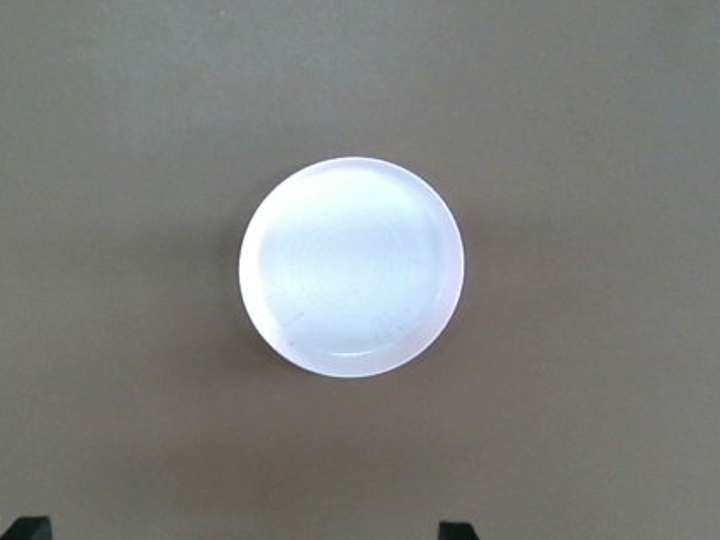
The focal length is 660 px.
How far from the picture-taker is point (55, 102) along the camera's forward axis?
1.658 feet

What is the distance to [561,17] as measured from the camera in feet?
1.767

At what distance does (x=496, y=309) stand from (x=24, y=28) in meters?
0.448

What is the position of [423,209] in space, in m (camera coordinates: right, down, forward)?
(0.051, -0.049, 0.548)

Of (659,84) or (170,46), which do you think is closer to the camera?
(170,46)

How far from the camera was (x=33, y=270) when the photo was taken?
53.0 cm

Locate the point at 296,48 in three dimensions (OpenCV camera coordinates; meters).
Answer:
(-0.051, -0.173, 0.519)

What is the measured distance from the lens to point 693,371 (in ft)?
2.023

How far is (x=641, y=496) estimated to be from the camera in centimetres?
63.8

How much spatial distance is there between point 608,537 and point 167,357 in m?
0.454

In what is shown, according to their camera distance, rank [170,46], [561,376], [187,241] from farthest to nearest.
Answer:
[561,376] → [187,241] → [170,46]

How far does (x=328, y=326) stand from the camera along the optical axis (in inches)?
22.32

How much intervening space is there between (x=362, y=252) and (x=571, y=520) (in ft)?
1.090

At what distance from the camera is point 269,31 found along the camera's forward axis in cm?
51.4

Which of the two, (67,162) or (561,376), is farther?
(561,376)

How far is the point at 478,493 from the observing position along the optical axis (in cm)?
62.0

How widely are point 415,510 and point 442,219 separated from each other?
0.276m

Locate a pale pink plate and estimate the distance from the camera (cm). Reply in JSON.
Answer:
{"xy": [354, 267], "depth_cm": 55.9}
